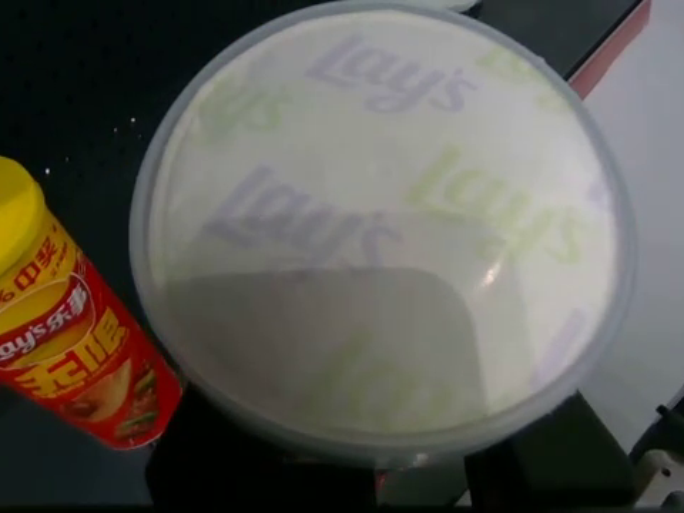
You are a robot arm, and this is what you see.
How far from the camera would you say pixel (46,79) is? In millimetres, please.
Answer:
381 mm
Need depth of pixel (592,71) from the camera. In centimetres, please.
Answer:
59.0 cm
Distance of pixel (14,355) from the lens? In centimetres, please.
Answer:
18.5 cm
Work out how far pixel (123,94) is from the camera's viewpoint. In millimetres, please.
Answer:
440 mm
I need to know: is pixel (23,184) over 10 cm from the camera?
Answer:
Yes
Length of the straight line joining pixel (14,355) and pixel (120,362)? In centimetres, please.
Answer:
5.6 cm
